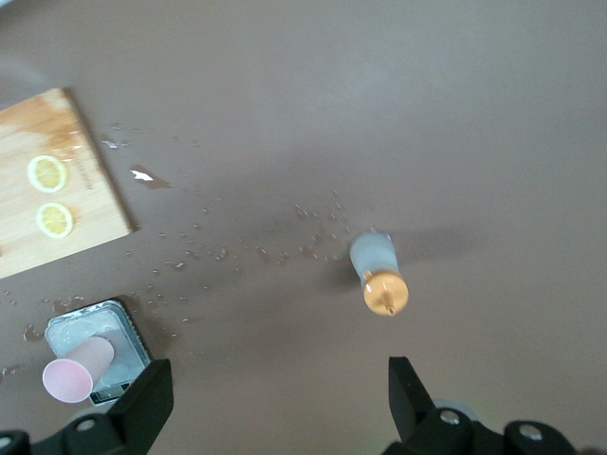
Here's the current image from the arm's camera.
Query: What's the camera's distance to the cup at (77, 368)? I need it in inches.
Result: 21.2 inches
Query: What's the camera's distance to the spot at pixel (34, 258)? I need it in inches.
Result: 24.1 inches
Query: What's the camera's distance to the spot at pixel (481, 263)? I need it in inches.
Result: 23.2 inches
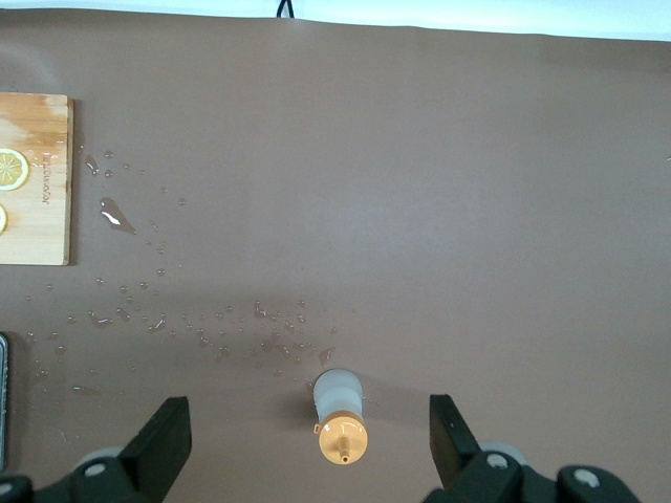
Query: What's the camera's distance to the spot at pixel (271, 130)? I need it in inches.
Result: 23.3 inches
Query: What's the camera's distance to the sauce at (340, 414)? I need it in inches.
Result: 17.7 inches
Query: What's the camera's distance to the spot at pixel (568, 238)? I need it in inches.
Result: 24.1 inches
